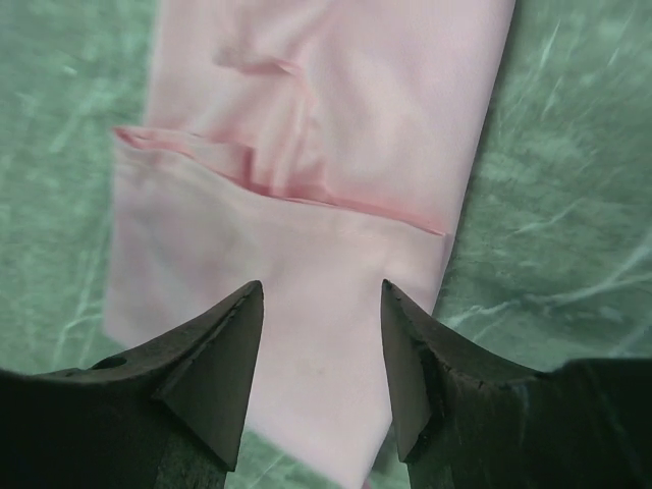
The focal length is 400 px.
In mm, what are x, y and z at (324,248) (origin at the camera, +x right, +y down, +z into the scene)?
(-5, 3, 212)

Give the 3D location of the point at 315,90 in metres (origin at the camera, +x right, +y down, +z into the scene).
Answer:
(-0.009, -0.075, 0.197)

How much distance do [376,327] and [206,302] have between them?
0.114 meters

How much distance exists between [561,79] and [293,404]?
0.209 m

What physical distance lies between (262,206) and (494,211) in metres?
0.119

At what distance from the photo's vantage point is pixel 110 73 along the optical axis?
0.927ft

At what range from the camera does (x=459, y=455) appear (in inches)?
2.40

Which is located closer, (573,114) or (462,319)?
(573,114)

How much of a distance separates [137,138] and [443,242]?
8.23 inches

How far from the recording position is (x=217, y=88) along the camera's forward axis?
9.45 inches

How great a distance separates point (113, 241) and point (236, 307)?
0.217 meters

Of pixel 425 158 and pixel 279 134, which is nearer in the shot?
pixel 425 158

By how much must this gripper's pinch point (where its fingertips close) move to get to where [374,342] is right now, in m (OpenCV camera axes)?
(0.026, 0.033, 0.058)

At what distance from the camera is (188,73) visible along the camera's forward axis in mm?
249

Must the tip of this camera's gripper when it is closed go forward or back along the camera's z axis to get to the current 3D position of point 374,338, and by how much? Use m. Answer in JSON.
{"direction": "forward", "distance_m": 0.058}

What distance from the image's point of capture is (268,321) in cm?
23.2

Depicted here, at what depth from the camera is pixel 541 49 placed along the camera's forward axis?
0.169 m

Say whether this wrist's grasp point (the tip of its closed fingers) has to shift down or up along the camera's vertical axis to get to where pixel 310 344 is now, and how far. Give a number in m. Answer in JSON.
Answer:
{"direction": "down", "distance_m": 0.038}

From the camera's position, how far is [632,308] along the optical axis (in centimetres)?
16.8

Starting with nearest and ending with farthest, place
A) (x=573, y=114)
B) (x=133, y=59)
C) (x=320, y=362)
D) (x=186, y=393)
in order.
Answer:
(x=186, y=393) → (x=573, y=114) → (x=320, y=362) → (x=133, y=59)

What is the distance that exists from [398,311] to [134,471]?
71 millimetres

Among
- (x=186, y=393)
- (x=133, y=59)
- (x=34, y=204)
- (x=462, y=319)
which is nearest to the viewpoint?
(x=186, y=393)

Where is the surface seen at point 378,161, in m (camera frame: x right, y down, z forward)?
(0.022, -0.039, 0.194)

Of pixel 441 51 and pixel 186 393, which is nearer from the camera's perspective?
pixel 186 393

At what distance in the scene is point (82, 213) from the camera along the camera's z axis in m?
0.318

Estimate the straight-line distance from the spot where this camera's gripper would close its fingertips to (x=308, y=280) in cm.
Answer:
7.1

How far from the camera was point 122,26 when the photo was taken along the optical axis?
0.271 metres
